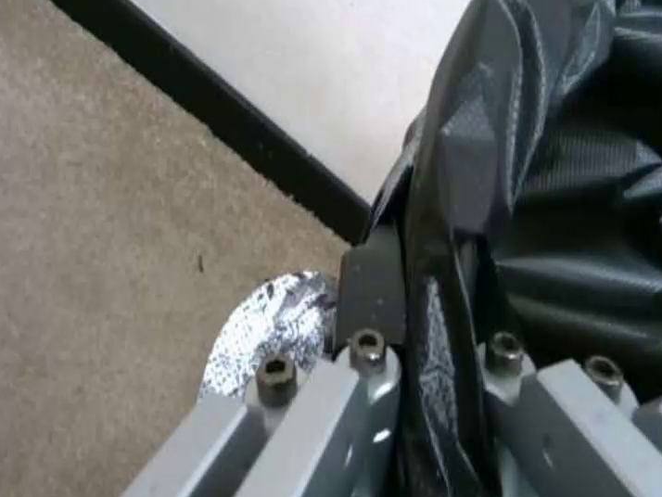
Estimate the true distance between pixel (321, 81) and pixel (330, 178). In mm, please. I get 96 mm.
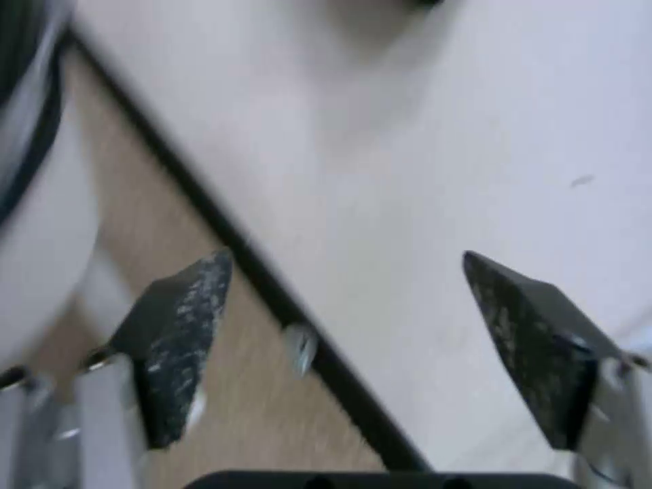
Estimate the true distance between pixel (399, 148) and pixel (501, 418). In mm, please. I get 255 mm.
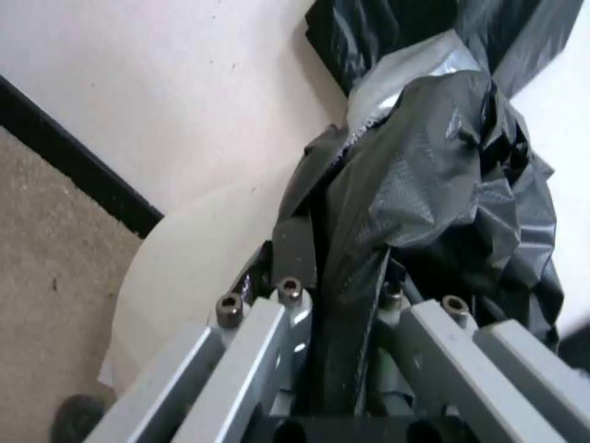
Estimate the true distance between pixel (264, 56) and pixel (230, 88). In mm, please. I get 61 mm.
